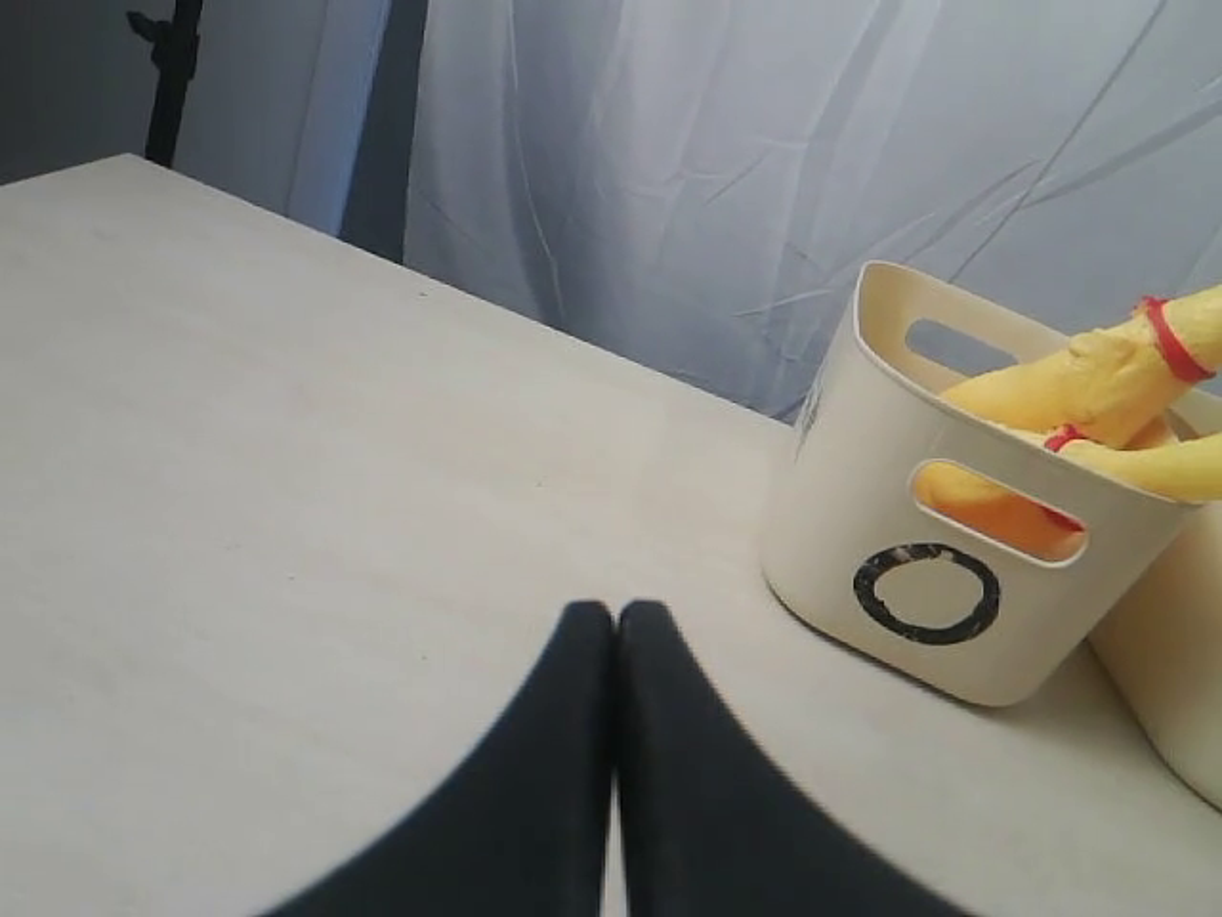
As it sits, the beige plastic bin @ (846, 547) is 14.3 cm tall.
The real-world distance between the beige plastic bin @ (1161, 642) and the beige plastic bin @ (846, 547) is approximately 19.7 cm.
